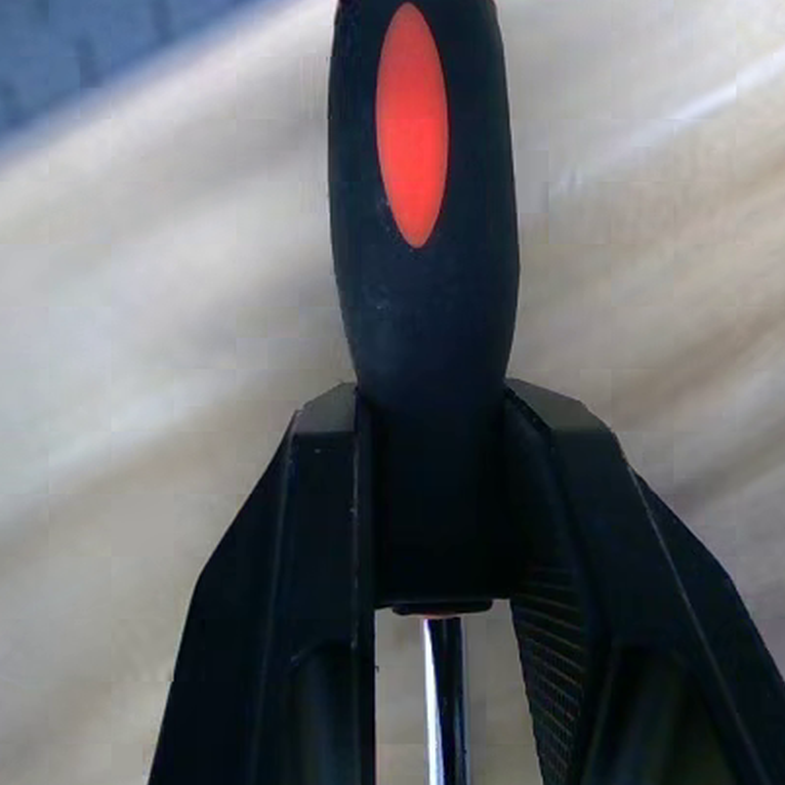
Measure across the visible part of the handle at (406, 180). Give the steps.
Real span ~ 2.1 cm
Endpoints: (331, 186), (511, 173)
Span in the image = sqrt((511 - 331)**2 + (186 - 173)**2) = 180 px
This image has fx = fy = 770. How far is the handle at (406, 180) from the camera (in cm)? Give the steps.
Distance = focal length * real span / span in the image = 770 * 2.1 / 180 = 9.0 cm
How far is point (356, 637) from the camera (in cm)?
6.0
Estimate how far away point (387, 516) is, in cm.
8.3
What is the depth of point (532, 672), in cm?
7.9
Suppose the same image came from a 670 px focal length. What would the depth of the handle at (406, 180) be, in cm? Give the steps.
Distance = focal length * real span / span in the image = 670 * 2.1 / 180 = 7.8 cm
